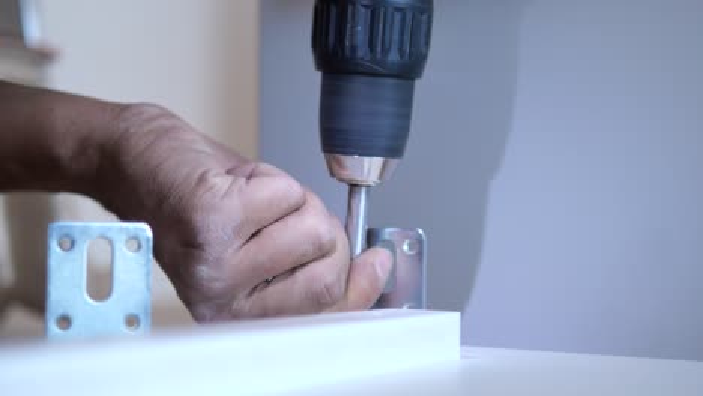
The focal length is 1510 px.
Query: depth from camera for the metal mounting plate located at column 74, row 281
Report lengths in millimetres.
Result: 556 mm
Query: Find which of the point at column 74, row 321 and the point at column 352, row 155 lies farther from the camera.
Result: the point at column 352, row 155
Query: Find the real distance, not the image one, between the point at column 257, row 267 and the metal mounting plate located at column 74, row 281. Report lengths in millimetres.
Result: 184 mm
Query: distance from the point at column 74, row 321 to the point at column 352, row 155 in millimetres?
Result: 227 mm
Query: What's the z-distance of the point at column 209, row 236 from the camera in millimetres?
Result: 719 mm
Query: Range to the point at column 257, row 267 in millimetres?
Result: 731 mm
